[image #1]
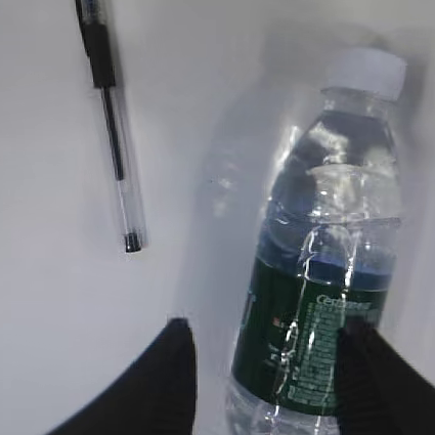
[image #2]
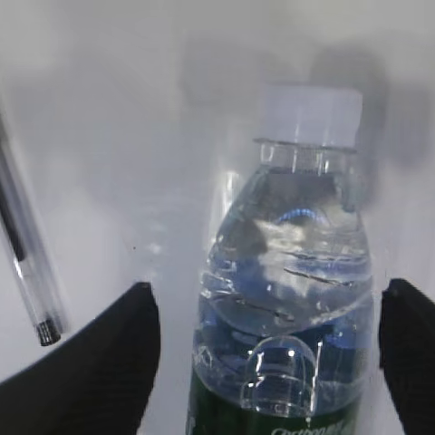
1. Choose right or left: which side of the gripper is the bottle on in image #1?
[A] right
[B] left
[A] right
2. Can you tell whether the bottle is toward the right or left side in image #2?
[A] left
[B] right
[B] right
